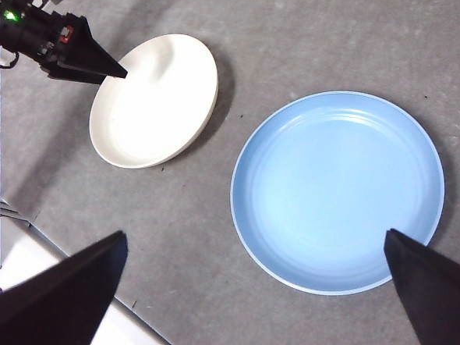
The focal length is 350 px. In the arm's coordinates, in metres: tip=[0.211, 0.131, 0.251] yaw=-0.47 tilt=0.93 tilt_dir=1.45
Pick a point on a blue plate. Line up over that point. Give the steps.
Blue plate: pixel (340, 168)
Spot straight below the gripper: (364, 302)
Error right in the image ≈ -0.004 m
Error up in the image ≈ 0.123 m
Image right, in the arm's axes = (cos(yaw), sin(yaw)) = (cos(-0.47), sin(-0.47)) = (0.892, -0.453)
Image up, in the arm's axes = (-sin(yaw), cos(yaw)) = (0.453, 0.892)
Move = error right × image right + error up × image up = -0.004 × (0.892, -0.453) + 0.123 × (0.453, 0.892) = (0.052, 0.112) m
Goal = tip + move = (0.211, 0.131) + (0.052, 0.112) = (0.263, 0.243) m
Distance to move = √(0.052² + 0.112²) = 0.123 m
Lined up before the move (within 0.02 m)? 0.123 ≥ 0.02, so no
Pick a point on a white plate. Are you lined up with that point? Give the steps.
White plate: pixel (148, 115)
Spot straight below the gripper: (364, 302)
Error right in the image ≈ -0.253 m
Error up in the image ≈ 0.245 m
Image right, in the arm's axes = (cos(yaw), sin(yaw)) = (cos(-0.47), sin(-0.47)) = (0.892, -0.453)
Image up, in the arm's axes = (-sin(yaw), cos(yaw)) = (0.453, 0.892)
Move = error right × image right + error up × image up = -0.253 × (0.892, -0.453) + 0.245 × (0.453, 0.892) = (-0.115, 0.333) m
Goal = tip + move = (0.211, 0.131) + (-0.115, 0.333) = (0.096, 0.464) m
Distance to move = √((-0.115)² + 0.333²) = 0.352 m
Lined up (within 0.02 m)? 0.352 ≥ 0.02, so no
